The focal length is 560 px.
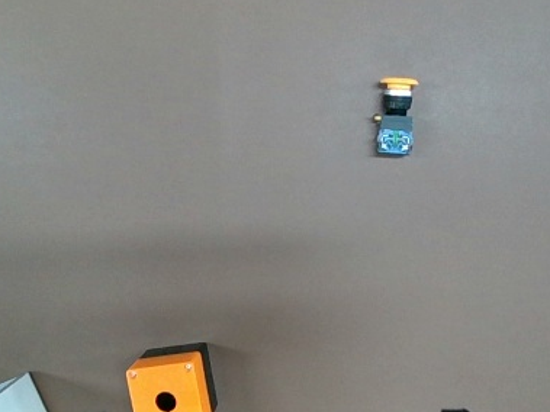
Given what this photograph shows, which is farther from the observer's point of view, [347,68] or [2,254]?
[2,254]

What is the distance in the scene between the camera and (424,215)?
0.592 m

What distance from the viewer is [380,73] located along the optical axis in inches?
22.94

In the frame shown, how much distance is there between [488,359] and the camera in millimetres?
598

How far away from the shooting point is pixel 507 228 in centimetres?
58.3

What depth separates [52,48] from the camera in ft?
2.033

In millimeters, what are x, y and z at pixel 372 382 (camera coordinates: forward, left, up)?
(616, -109, -197)

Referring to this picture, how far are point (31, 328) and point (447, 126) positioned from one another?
1.689 feet

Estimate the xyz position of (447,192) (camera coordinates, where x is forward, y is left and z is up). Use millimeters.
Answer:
(586, -184, 15)

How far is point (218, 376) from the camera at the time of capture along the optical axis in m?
0.635

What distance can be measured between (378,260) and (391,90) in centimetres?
18.0

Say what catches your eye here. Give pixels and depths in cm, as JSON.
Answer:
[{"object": "cube", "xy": [167, 396], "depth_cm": 58.9}, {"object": "button", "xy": [395, 118], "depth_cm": 56.6}]

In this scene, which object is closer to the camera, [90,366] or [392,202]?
[392,202]

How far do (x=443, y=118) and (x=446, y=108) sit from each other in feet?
0.036

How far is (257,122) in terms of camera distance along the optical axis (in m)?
0.603

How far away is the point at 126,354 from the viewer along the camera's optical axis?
64.4 centimetres

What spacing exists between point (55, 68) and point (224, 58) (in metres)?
0.183
